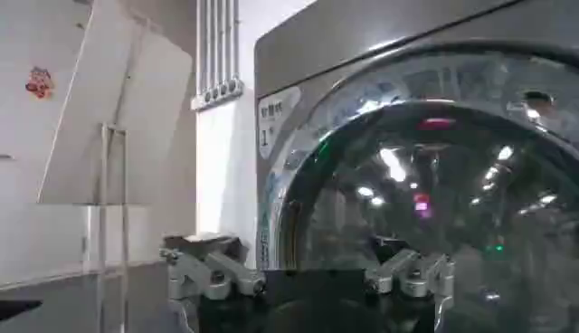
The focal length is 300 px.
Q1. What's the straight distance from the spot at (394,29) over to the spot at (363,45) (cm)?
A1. 5.3 cm or so.

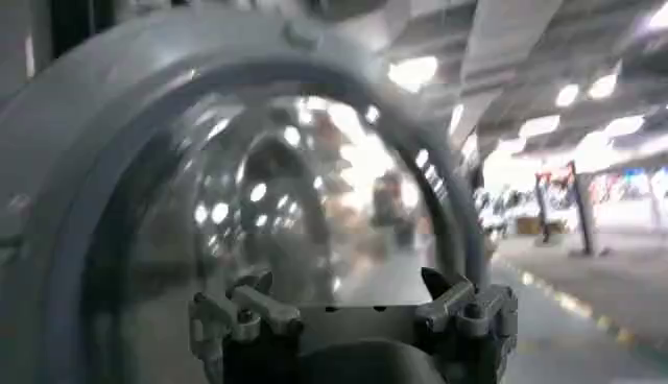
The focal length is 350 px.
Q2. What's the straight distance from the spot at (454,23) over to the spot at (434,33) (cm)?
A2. 31.6 cm or so.

